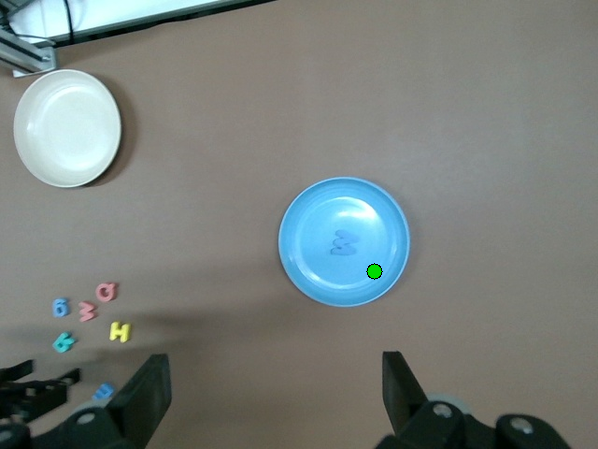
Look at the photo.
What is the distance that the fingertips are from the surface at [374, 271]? Looks like 0.416 metres.
